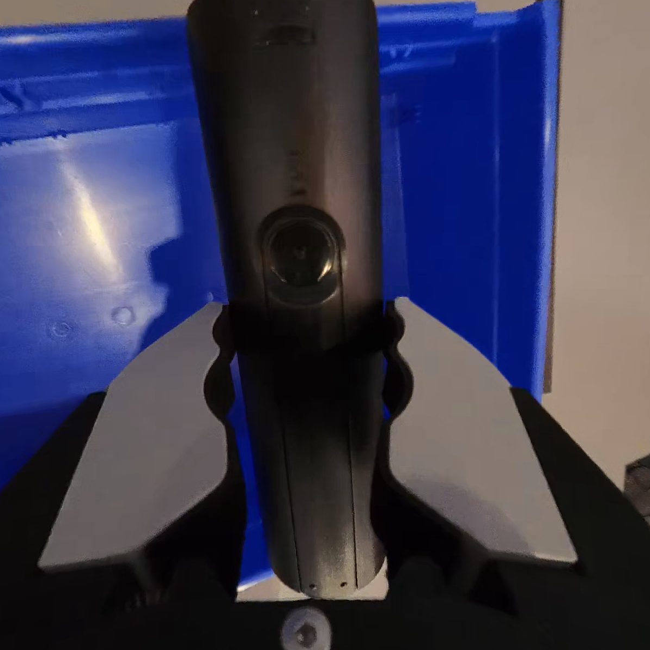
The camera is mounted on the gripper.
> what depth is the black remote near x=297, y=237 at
Estimated at 10.9 cm.
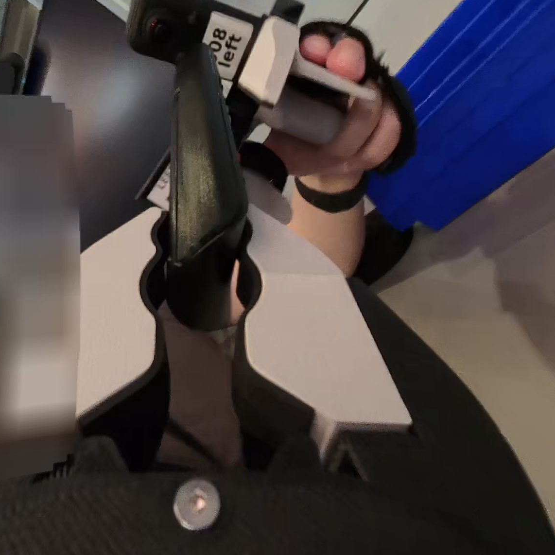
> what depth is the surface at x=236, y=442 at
Estimated at 45.0 cm.
